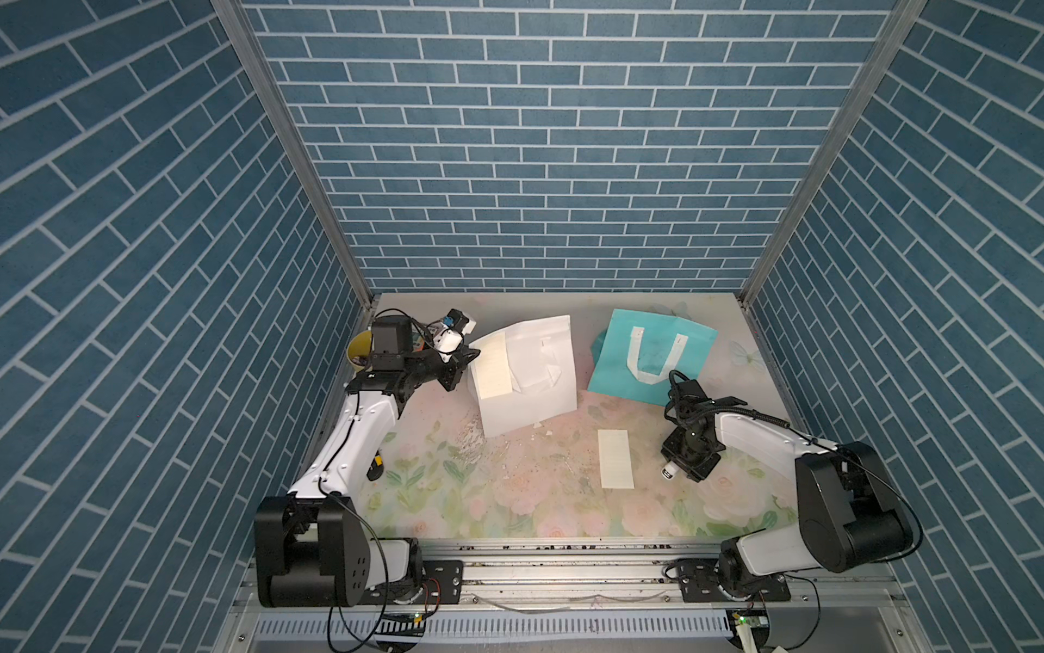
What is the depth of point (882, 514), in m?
0.453
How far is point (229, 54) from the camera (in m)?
0.741
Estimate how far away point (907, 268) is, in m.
0.726
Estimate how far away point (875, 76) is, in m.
0.788
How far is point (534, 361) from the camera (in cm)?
87.8
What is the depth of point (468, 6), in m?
0.714
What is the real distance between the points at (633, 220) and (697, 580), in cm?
82.7
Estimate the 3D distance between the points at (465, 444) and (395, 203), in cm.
62.7
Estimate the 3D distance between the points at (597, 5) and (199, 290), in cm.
83.8
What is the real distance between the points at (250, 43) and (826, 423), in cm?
143.1
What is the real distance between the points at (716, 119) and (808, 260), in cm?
42.1
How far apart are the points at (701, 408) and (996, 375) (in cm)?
41.0
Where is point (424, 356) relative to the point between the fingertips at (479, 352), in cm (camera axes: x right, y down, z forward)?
-8.0, 0.2, -10.8
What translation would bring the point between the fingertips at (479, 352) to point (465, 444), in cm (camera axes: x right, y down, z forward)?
-5.0, 22.0, 10.7
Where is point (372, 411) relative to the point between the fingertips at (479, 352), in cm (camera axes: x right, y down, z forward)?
-10.1, 6.7, -27.7
